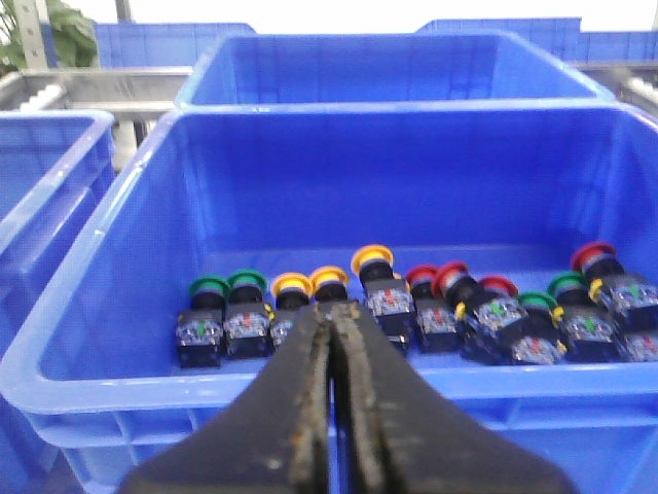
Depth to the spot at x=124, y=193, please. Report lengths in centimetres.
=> approx. 32.8 cm
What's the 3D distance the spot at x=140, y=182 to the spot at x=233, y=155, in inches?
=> approx. 5.2 in
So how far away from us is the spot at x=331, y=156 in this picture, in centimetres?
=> approx. 47.8 cm
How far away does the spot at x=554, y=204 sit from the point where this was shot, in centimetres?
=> approx. 52.0 cm
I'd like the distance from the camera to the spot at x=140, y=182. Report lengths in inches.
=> approx. 13.8 in
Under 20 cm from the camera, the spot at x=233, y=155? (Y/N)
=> N
